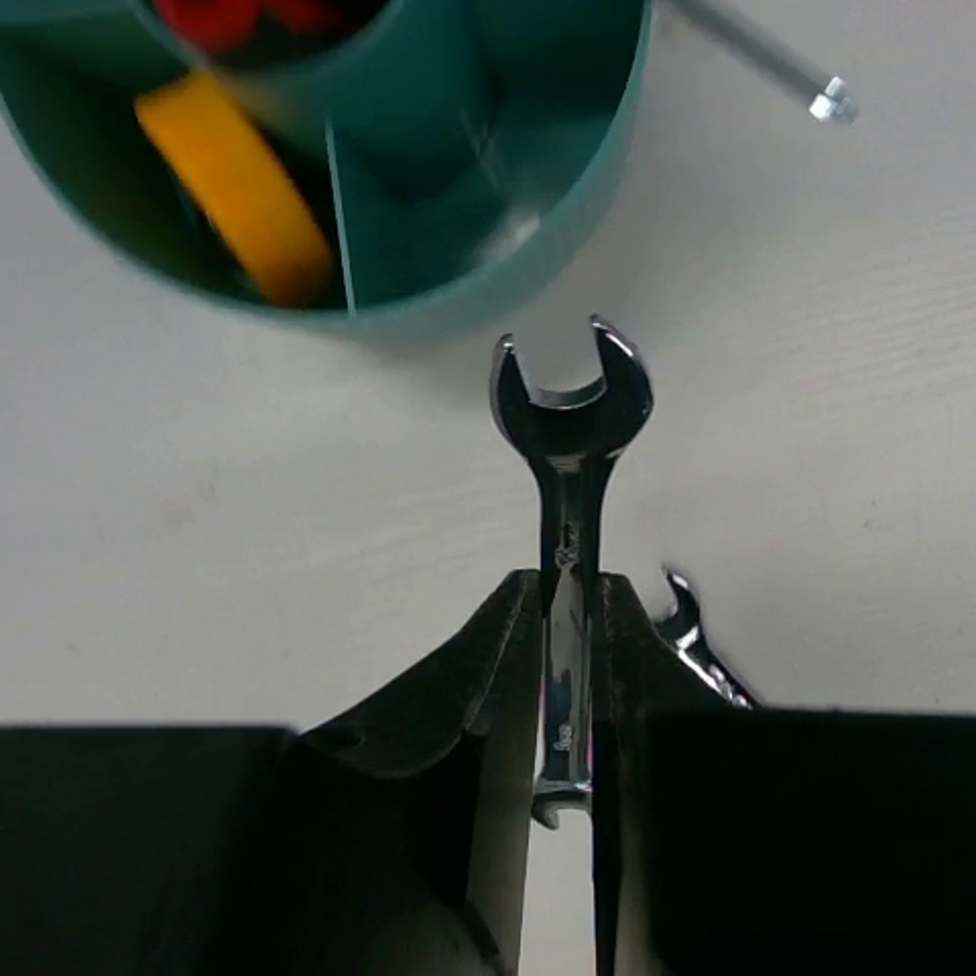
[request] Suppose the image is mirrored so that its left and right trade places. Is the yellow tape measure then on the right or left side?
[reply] Right
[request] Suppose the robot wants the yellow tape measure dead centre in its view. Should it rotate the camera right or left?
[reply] Left
